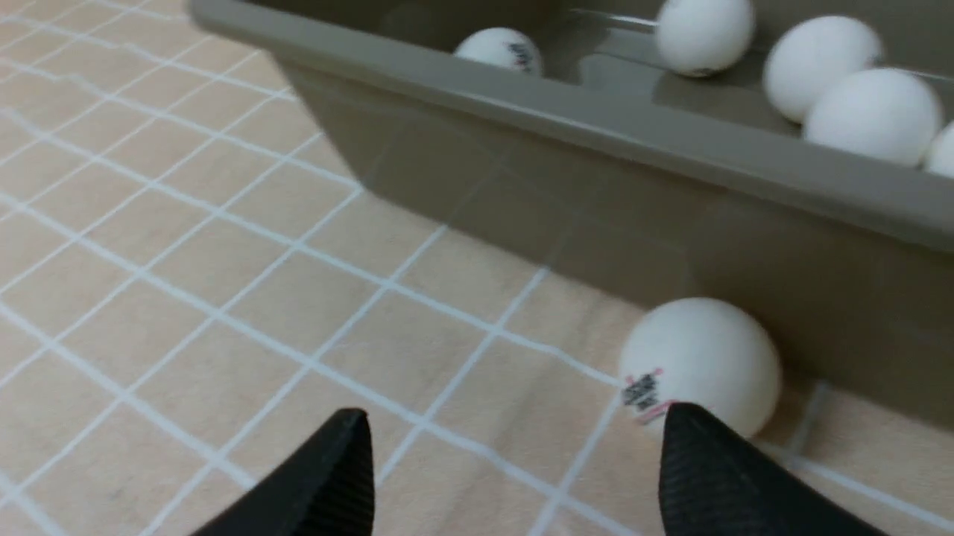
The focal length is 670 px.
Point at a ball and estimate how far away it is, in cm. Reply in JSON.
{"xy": [700, 358], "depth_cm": 16.4}
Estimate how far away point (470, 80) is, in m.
0.163
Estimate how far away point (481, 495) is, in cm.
18.6
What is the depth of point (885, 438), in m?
0.183
